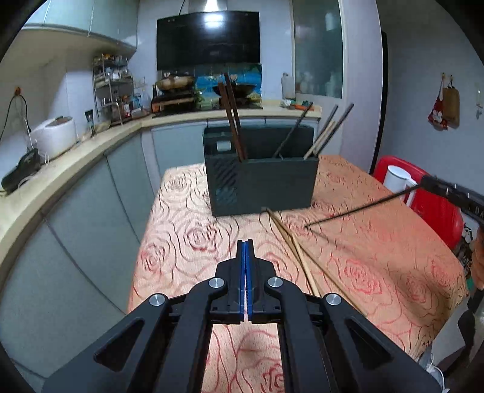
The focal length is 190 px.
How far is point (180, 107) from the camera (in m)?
1.154
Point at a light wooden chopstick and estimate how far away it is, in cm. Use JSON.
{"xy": [281, 227], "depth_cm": 33.5}
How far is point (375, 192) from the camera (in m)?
0.433
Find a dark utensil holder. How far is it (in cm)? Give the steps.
Position in the image: (254, 183)
Endpoints: (259, 127), (265, 206)
Apparent span = √((265 - 259)² + (206 - 127)²) = 79 px
Real span ≈ 15.1 cm
Depth = focal length × real span / apparent span = 190 × 15.1 / 79 = 36.3 cm
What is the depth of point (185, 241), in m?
0.311
